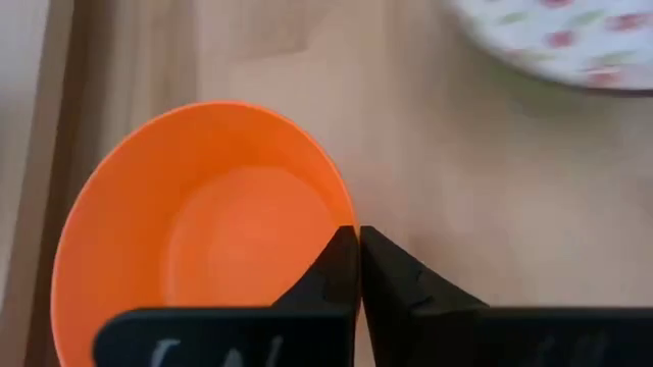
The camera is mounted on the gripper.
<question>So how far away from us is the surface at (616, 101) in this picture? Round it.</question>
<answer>~14 cm</answer>
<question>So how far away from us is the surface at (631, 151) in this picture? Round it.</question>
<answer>~14 cm</answer>
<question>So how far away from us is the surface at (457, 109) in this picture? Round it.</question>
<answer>~16 cm</answer>
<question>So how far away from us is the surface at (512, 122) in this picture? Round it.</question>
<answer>~15 cm</answer>
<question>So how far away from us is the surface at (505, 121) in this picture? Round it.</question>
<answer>~15 cm</answer>
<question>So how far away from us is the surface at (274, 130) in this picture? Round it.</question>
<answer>~12 cm</answer>
